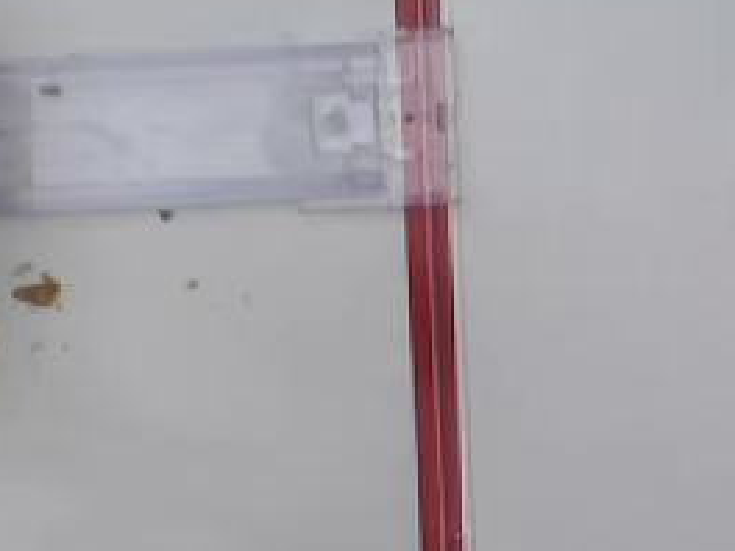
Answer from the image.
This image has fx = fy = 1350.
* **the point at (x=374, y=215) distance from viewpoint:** 30.8 cm
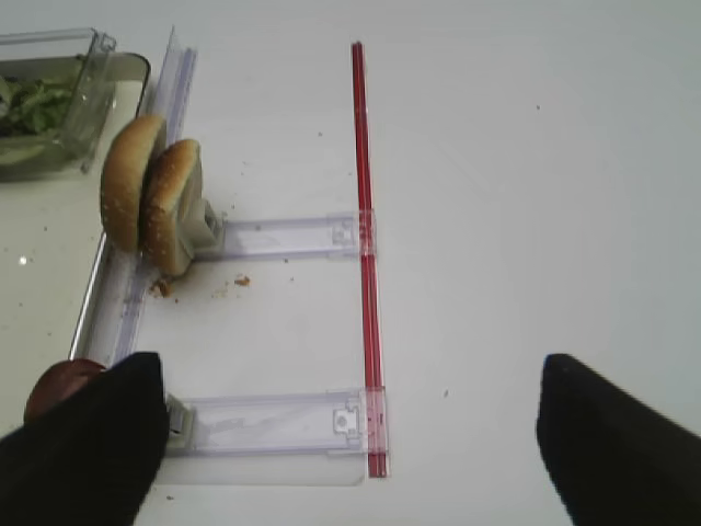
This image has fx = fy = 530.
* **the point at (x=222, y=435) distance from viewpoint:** 32.3 cm
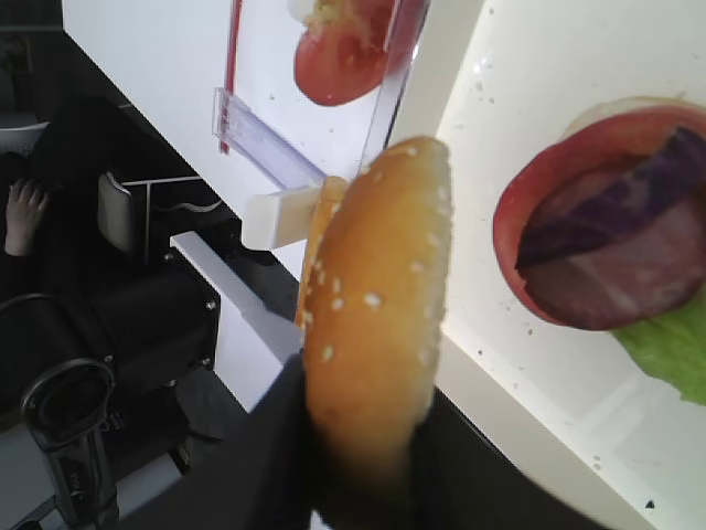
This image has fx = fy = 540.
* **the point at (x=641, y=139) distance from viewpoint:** 17.3 cm
